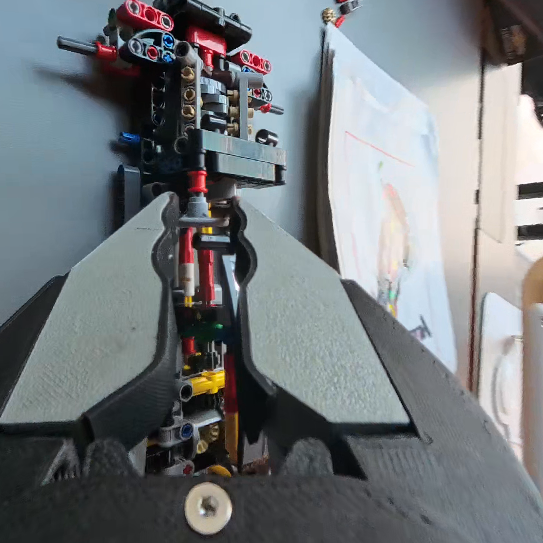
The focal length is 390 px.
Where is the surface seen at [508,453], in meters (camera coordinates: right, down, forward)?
(0.034, 0.027, 0.070)

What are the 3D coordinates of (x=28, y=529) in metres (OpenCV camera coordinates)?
(-0.030, 0.031, 0.046)

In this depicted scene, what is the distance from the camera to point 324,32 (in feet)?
0.933

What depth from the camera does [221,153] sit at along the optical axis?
0.442 feet

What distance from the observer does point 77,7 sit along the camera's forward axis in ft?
0.472

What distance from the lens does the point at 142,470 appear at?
134 millimetres

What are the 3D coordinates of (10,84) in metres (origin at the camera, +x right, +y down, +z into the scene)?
(-0.099, -0.071, 0.127)

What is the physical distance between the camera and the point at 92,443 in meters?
0.058

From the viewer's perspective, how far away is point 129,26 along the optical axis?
0.452 feet

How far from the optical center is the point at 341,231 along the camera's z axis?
0.266 metres

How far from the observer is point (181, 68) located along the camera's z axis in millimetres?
138

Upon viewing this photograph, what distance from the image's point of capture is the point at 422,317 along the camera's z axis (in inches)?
14.75
